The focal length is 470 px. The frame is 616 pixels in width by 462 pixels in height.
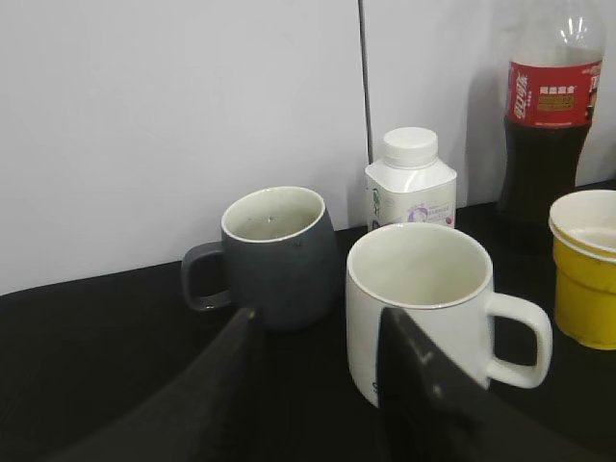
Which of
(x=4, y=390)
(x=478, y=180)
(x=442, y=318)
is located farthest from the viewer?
(x=478, y=180)

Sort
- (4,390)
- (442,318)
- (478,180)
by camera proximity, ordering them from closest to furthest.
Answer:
1. (442,318)
2. (4,390)
3. (478,180)

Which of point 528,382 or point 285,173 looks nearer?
point 528,382

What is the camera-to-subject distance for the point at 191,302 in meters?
0.36

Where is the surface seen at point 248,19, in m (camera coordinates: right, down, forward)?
(-0.046, -0.150, 0.365)

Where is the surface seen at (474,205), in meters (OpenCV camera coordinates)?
(0.162, -0.009, 0.460)

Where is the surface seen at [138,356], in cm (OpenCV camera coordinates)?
(-12.3, 10.2, 34.4)

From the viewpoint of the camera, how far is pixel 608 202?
1.023 ft

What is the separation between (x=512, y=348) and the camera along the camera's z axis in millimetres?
310

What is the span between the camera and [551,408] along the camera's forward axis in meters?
0.27

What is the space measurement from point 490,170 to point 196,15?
296 millimetres

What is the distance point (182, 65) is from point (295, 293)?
0.656ft

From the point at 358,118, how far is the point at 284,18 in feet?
0.34

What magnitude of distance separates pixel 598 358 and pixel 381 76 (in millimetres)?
259

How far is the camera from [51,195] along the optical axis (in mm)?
407

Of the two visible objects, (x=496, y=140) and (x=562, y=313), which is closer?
(x=562, y=313)

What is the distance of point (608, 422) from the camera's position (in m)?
0.26

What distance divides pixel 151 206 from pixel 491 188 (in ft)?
1.06

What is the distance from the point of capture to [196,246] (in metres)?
0.41

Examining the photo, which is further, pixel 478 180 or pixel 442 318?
pixel 478 180

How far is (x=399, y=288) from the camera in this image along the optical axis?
31.4cm

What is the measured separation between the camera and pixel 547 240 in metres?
0.38

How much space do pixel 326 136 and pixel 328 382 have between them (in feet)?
0.69
